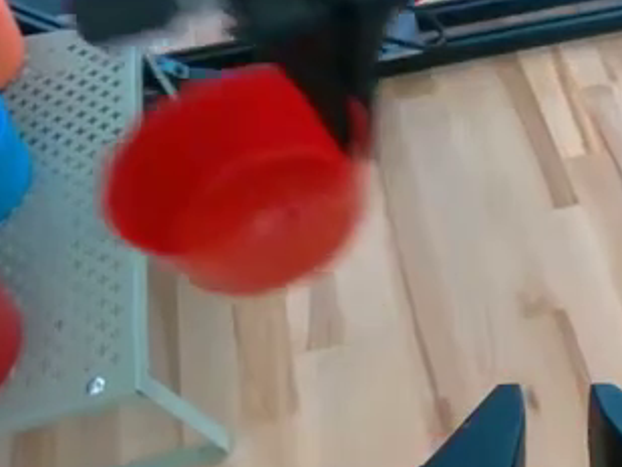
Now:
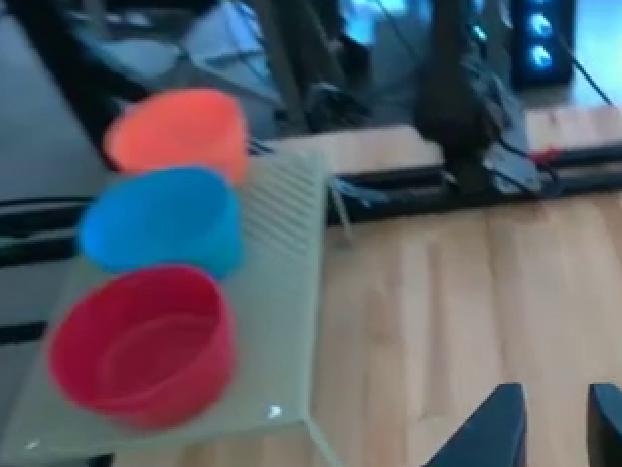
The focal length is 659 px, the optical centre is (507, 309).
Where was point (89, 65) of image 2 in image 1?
out of view
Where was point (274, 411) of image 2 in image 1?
[98, 385]
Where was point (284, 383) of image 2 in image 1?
[108, 343]
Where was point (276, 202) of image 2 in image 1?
[72, 96]
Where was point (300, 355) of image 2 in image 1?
[126, 303]
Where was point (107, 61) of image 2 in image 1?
out of view
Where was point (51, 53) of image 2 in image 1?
out of view
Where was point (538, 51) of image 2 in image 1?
out of view
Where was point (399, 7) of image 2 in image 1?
out of view
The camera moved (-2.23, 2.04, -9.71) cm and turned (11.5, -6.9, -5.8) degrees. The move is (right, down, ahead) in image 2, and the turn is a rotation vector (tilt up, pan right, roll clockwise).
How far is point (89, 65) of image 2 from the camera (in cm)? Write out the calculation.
Match in image 1: out of view, so can't triangulate
Depth ≈ 60.7 cm
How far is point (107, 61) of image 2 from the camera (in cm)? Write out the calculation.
Match in image 1: out of view, so can't triangulate
Depth ≈ 61.2 cm
